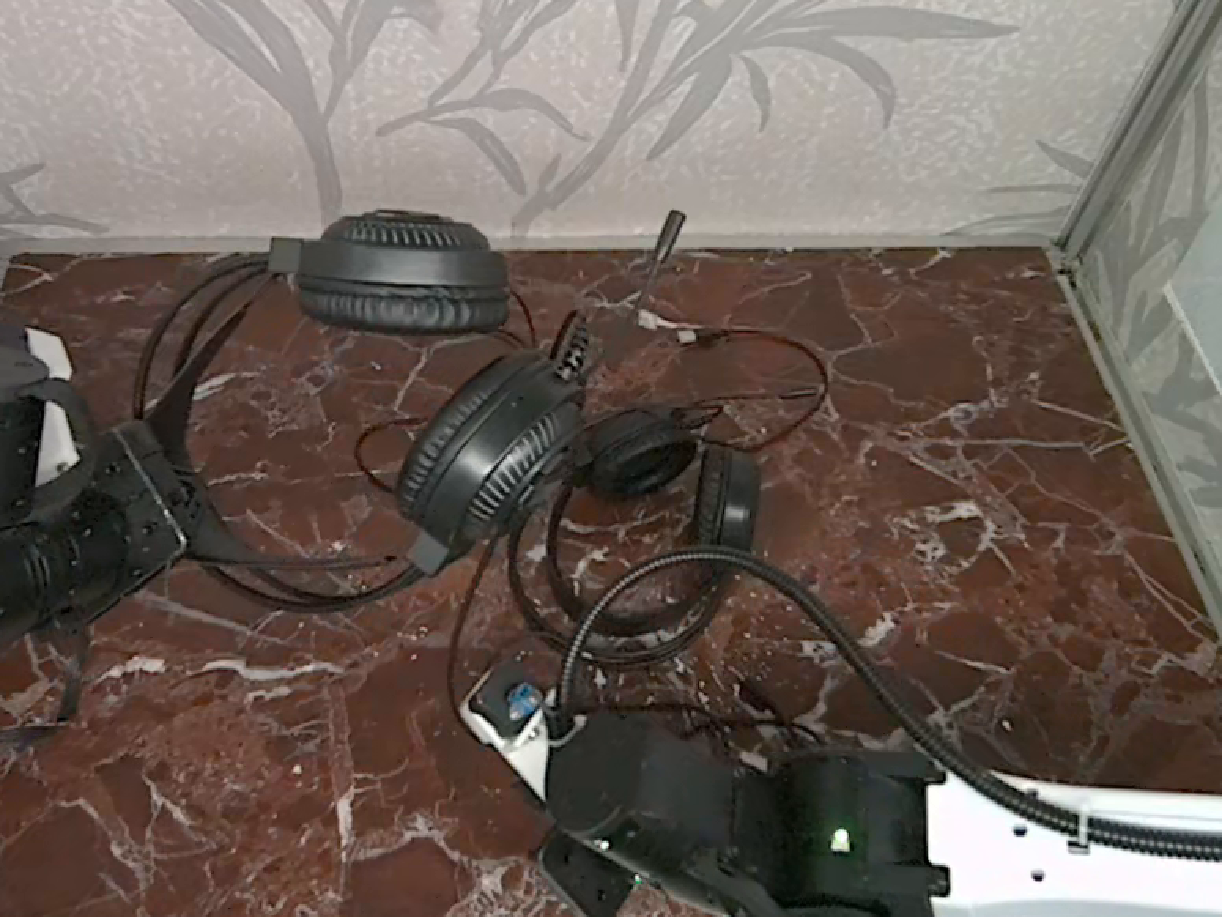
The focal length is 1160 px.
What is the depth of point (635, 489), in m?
1.018
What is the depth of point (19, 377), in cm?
43.6
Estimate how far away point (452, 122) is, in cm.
116.3
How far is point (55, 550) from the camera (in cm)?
48.6
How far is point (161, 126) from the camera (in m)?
1.161
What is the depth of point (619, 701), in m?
0.920
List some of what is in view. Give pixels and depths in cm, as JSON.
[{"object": "small headphones black cable", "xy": [687, 336], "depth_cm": 115.7}]
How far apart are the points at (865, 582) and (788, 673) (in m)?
0.116
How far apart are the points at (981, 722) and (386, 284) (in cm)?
67.6
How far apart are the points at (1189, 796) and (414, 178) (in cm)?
89.7
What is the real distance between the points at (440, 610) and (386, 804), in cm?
16.3
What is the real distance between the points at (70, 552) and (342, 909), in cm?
45.8
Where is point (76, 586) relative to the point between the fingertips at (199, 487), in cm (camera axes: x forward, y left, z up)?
-13.2, 2.1, -2.7
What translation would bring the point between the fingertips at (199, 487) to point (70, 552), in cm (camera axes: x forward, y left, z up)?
-13.5, 2.3, -1.1
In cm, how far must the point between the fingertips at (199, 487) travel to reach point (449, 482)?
18.1
